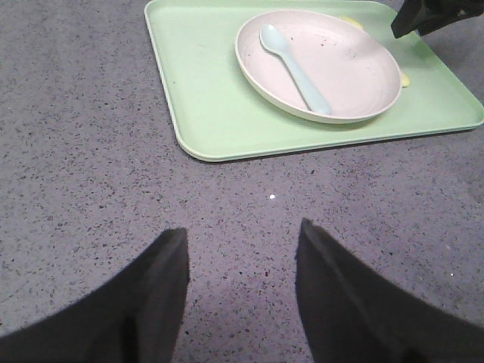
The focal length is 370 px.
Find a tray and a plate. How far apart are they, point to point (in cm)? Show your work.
Tray: at (224, 121), depth ≈ 37.9 cm
Plate: at (353, 71), depth ≈ 46.6 cm
Difference across the image ≈ 17.3 cm
Depth difference = 46.6 - 37.9 = 8.7 cm
Total distance = √(difference across the image² + depth difference²) = √(17.3² + 8.7²) = 19.4 cm
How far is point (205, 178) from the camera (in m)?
0.335
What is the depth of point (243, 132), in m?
0.374
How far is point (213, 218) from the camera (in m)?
0.311
